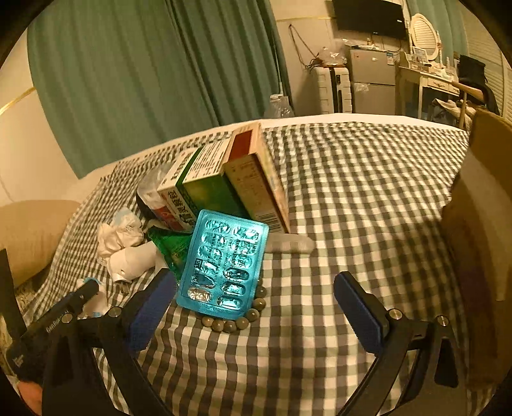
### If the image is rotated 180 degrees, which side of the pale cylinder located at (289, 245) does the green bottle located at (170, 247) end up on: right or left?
right

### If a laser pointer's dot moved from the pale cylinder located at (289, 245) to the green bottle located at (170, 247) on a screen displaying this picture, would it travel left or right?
left

